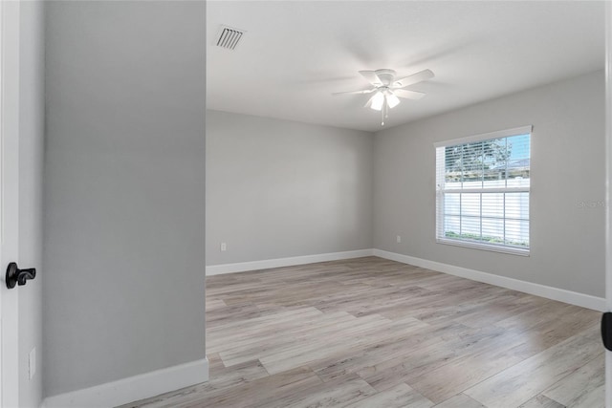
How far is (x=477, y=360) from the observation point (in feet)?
7.20

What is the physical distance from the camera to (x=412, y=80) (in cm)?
304

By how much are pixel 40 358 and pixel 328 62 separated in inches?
121

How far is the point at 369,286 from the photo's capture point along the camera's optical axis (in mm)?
4105

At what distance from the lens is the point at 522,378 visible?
1.98 m

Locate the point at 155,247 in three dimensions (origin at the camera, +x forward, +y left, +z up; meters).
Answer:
(1.77, 0.87, -0.25)

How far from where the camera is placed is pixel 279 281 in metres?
4.33

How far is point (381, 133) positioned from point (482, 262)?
3.01 m

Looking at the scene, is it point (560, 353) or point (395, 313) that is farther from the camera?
point (395, 313)

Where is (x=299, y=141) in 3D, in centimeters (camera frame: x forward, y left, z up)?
(549, 11, 111)

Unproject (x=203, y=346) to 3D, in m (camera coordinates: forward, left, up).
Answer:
(1.91, 0.64, -0.89)

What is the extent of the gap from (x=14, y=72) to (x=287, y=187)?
14.5ft

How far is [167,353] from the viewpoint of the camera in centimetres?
181

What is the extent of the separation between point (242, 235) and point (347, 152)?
102 inches

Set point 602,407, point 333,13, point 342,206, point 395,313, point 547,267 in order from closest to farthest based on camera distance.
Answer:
point 602,407 → point 333,13 → point 395,313 → point 547,267 → point 342,206

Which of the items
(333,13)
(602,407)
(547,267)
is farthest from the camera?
(547,267)

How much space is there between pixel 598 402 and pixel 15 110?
10.2 feet

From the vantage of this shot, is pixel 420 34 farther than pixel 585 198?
No

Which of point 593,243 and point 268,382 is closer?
point 268,382

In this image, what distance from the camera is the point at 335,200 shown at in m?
5.87

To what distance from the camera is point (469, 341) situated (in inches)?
98.3

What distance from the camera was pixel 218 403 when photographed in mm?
1717

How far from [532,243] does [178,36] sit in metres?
4.34
